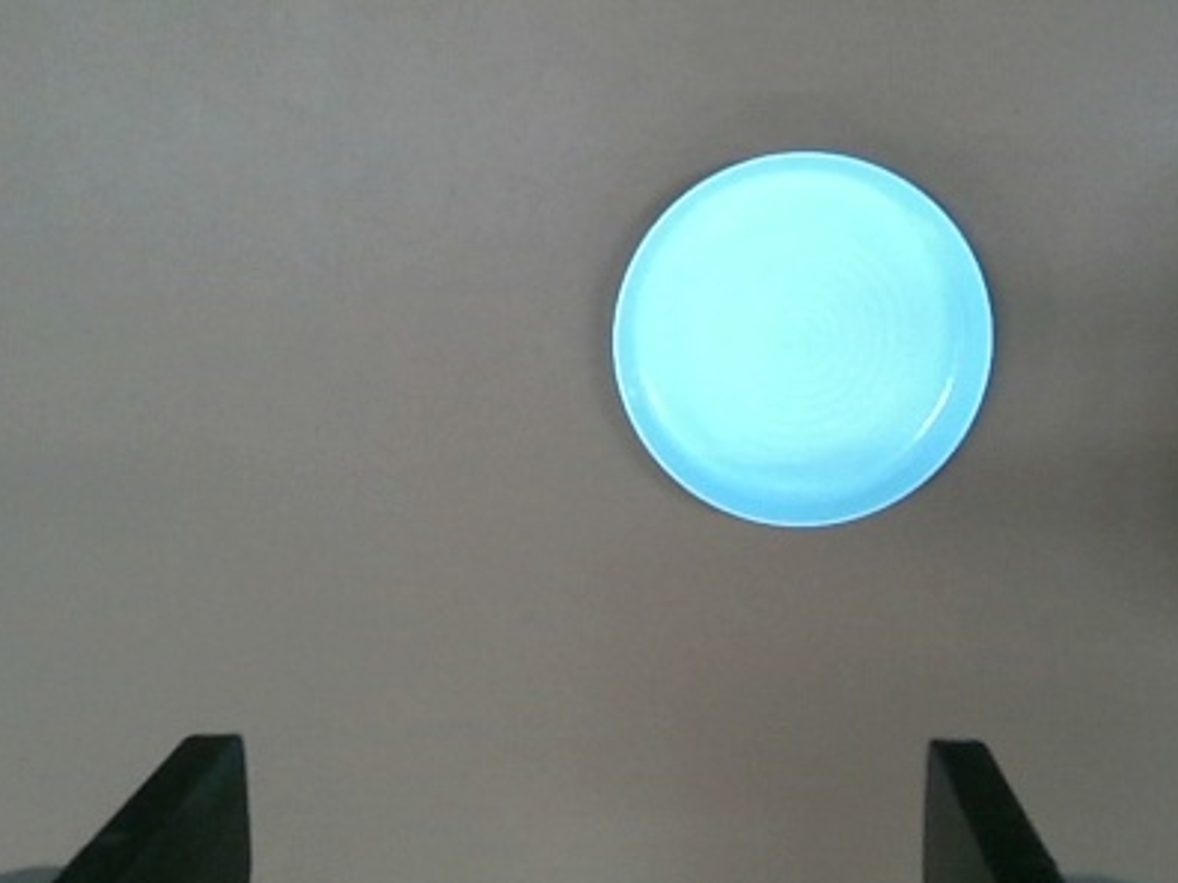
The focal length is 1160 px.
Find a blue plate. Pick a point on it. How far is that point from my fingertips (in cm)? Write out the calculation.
Where the fingertips would meet: pixel (585, 805), depth ≈ 16.4 cm
Blue plate: pixel (804, 340), depth ≈ 58.1 cm
Ahead = object depth - fingertip depth = 58.1 - 16.4 = 41.7 cm
Right of the fingertips ≈ 8.4 cm
Down from the fingertips ≈ -7.7 cm
Distance = √(ahead² + right² + down²) = √(41.7² + 8.4² + (-7.7)²) = 43.2 cm
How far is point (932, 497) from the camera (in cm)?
59.7
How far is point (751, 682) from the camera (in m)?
0.615
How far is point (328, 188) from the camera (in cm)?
58.8
